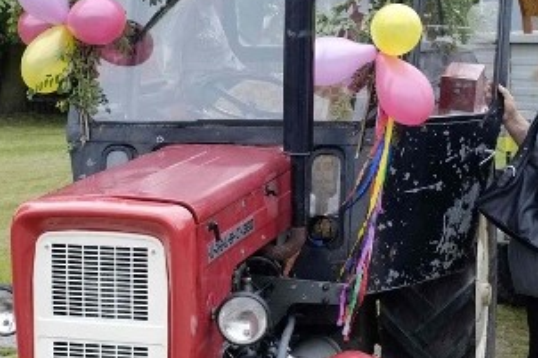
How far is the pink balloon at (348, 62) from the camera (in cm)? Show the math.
Edges: (313, 53), (377, 53)
True span ~ 22.9 cm
Apparent span = 377 - 313 = 64 px
Focal length ~ 1530 px
Distance from the camera = focal length * true span / apparent span = 1530 * 22.9 / 64 = 547.5 cm
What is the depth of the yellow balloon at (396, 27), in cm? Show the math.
Edges: (369, 29), (424, 29)
True span ~ 19.6 cm
Apparent span = 424 - 369 = 55 px
Distance from the camera = focal length * true span / apparent span = 1530 * 19.6 / 55 = 545.2 cm
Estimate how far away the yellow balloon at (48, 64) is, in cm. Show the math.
Edges: (48, 27), (48, 94)
True span ~ 25.7 cm
Apparent span = 94 - 27 = 67 px
Distance from the camera = focal length * true span / apparent span = 1530 * 25.7 / 67 = 586.9 cm
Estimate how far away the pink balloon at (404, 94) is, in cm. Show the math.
Edges: (403, 60), (404, 125)
True span ~ 23.6 cm
Apparent span = sqrt((404 - 403)**2 + (125 - 60)**2) = 65 px
Distance from the camera = focal length * true span / apparent span = 1530 * 23.6 / 65 = 555.5 cm
